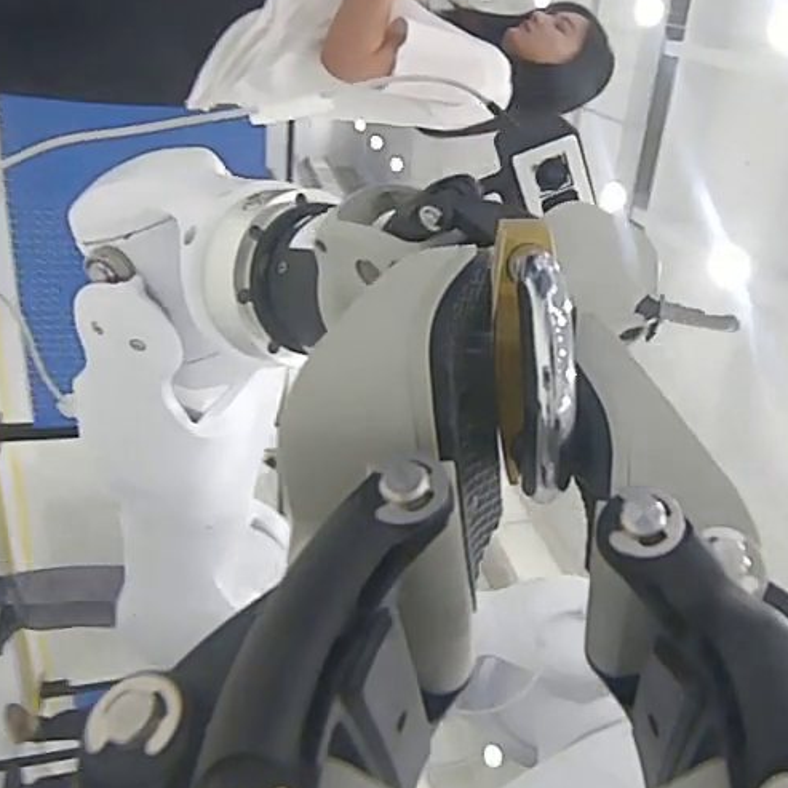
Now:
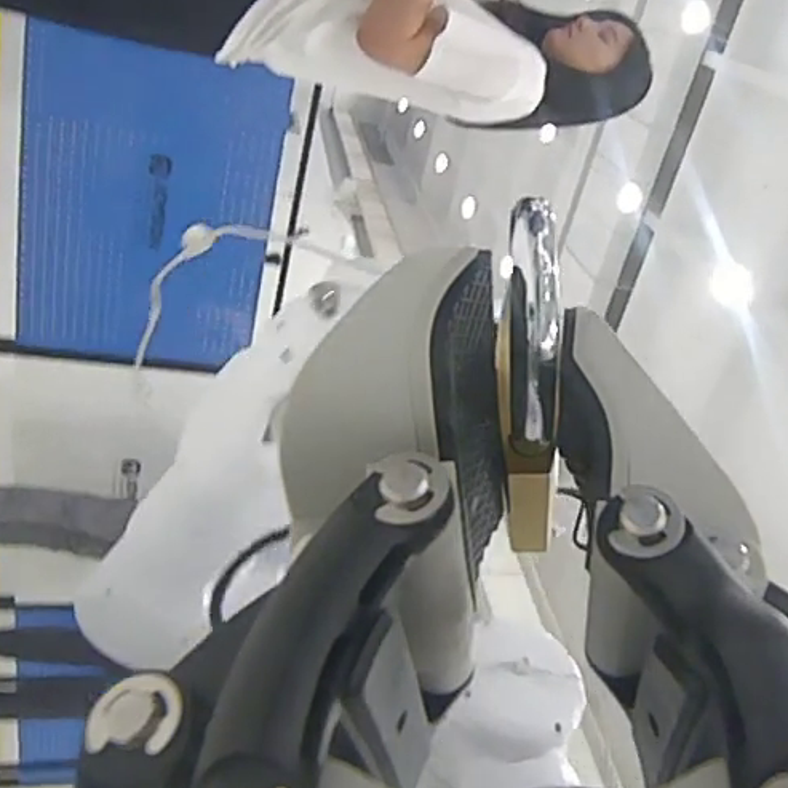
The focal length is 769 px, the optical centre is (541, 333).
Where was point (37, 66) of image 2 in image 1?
[13, 145]
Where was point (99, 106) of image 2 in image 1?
[81, 181]
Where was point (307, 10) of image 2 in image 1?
[269, 43]
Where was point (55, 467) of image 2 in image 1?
[88, 545]
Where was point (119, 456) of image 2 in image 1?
hidden
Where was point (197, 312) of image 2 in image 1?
hidden
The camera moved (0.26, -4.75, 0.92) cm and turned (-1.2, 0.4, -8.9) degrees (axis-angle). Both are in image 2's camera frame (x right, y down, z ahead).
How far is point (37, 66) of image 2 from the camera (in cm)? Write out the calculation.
In image 1: (13, 145)
Lens distortion: too large to triangulate
Estimated depth ≈ 267.3 cm
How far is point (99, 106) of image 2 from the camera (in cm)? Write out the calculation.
In image 1: (81, 181)
Lens distortion: too large to triangulate
Estimated depth ≈ 278.6 cm
